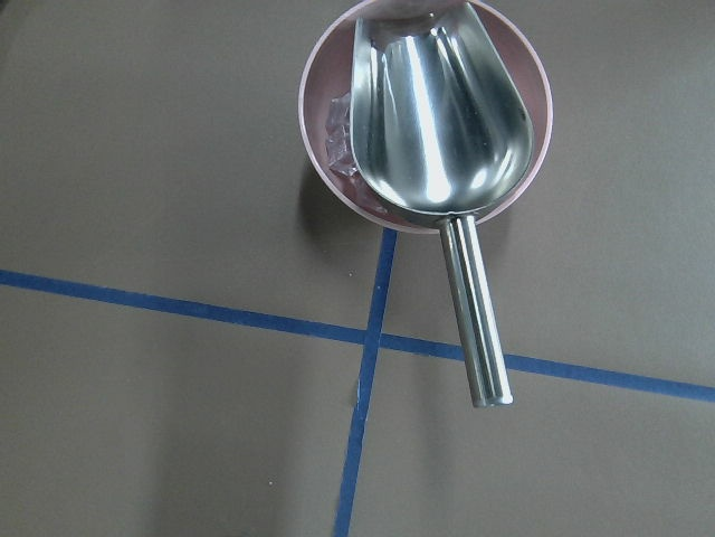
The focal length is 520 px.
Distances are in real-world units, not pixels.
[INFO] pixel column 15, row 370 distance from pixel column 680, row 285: 0.465 meters.
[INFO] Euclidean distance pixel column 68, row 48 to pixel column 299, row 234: 0.218 meters.
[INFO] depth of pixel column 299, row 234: 0.364 meters.
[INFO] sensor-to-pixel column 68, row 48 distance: 0.375 meters.
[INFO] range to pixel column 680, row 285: 0.367 meters.
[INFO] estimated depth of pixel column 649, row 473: 0.351 meters.
